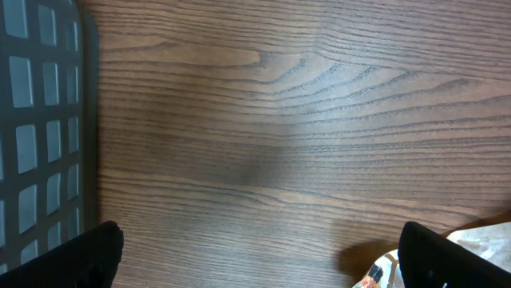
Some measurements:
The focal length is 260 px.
[request] What lateral offset do the fingertips have to make up to be aligned with the grey plastic basket at [49, 83] (cm)? Roughly is fine.
[reply] Left by 13 centimeters
[request] how much left or right till im lined up with the dark grid at [25, 48]
In cm, please. Roughly is fine.
[reply] Left by 12 centimeters
[request] For the gripper to line up with the grey plastic basket at [49, 83], what vertical move in the gripper frame is needed (cm)? Roughly is fine.
[reply] Up by 4 centimeters
[request] What's the distance to the dark grid at [25, 48] from the camera position (cm)? Roughly is fine.
[reply] Approximately 14 centimeters
[request] How far forward of the tool tip is the grey plastic basket at [49, 83], along the tool axis (cm)? Roughly is fine.
[reply] Approximately 9 centimeters
